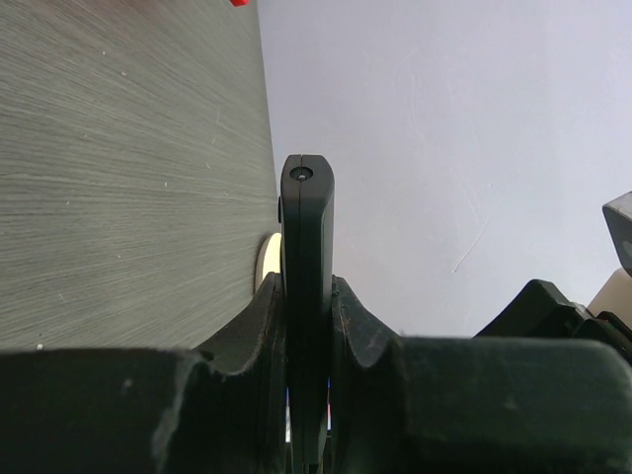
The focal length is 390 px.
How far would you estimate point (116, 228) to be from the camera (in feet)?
0.88

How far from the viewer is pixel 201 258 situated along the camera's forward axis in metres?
0.39

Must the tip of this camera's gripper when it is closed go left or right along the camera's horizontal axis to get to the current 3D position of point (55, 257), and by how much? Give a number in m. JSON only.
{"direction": "left", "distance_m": 0.143}

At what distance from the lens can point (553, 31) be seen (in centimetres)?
65.5

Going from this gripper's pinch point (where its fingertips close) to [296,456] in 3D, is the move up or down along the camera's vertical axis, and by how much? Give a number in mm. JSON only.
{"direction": "down", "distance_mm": 46}

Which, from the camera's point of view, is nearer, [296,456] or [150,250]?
[296,456]

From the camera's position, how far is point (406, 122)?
0.70 m

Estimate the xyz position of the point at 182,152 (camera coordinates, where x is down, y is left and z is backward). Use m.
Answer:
(-0.083, 0.129, -0.370)

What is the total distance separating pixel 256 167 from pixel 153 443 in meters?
0.59

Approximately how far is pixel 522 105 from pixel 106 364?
2.564 ft

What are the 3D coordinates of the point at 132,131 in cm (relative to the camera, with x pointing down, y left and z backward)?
(-8.3, 14.2, -29.6)

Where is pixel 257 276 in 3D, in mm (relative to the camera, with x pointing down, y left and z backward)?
(51, 83, -539)

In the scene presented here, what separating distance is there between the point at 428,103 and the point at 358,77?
134 mm

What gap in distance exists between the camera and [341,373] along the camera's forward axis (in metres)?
0.07

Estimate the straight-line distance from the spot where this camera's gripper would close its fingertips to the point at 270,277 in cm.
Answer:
1.7

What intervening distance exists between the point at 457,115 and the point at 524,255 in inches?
10.95

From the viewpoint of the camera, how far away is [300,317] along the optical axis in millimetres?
97

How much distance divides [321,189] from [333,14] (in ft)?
2.43

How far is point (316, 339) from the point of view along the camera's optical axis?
0.326ft

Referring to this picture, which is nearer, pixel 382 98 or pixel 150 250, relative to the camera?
pixel 150 250

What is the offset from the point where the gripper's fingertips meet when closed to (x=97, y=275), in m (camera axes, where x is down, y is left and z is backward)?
(0.005, 0.137, -0.096)

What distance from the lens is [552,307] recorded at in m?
0.17

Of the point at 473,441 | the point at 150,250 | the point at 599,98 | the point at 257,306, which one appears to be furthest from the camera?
the point at 599,98

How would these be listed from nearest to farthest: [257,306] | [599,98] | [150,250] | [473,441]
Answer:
[473,441] → [257,306] → [150,250] → [599,98]

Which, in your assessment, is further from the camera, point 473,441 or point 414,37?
point 414,37

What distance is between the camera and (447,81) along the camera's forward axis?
27.07 inches

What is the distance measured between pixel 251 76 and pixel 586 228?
0.63 m
